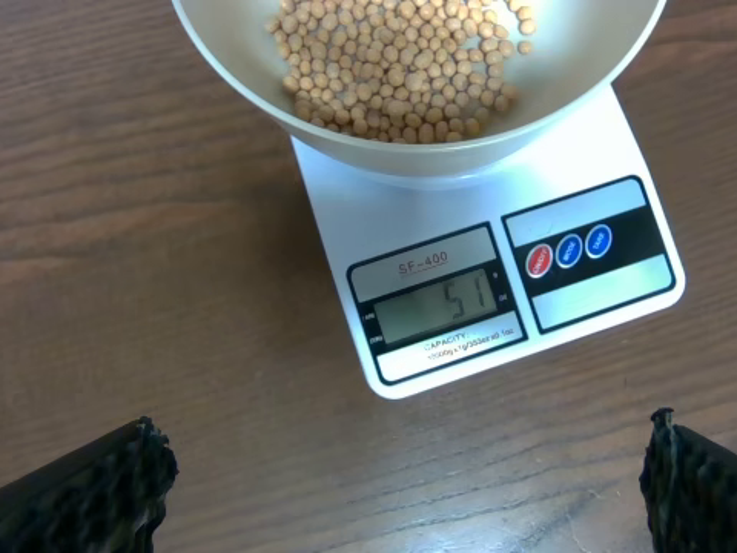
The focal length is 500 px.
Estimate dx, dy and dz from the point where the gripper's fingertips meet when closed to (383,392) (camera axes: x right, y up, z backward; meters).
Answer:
(0.000, -0.016, -0.121)

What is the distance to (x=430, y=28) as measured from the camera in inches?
8.35

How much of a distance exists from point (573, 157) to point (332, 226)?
114 millimetres

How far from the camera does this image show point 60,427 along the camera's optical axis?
0.239m

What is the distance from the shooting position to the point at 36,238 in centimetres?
25.7

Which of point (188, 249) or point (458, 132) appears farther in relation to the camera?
point (188, 249)

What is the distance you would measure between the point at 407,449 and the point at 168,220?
0.523 feet

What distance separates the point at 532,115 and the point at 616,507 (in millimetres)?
175

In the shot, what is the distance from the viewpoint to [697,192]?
0.235m

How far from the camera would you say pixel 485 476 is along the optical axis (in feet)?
0.721

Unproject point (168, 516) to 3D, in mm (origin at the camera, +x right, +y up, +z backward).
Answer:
(-89, -107, -228)

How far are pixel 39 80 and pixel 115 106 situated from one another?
45mm

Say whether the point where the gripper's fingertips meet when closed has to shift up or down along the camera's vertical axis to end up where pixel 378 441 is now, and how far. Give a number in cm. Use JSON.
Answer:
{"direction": "down", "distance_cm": 4.1}

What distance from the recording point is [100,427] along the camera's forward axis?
23.8 cm

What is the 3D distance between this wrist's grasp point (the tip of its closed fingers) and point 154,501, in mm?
49

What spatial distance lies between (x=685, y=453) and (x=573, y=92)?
0.142 meters

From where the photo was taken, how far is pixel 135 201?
25.6 cm

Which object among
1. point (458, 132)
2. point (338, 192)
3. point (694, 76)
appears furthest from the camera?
point (694, 76)

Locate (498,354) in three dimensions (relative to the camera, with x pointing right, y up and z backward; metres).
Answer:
(0.057, -0.034, -0.215)

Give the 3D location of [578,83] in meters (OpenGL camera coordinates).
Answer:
(0.079, 0.072, -0.180)

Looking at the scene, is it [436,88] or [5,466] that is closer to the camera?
[436,88]

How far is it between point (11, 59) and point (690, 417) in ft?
1.263

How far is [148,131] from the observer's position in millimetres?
263

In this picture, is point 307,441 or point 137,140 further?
point 137,140

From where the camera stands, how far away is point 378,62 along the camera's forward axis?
0.211m

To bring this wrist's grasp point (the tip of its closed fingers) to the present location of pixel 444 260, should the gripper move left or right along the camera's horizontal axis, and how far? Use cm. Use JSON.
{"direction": "right", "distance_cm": 2.7}

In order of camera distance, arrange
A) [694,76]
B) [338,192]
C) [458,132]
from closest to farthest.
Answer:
[458,132] → [338,192] → [694,76]
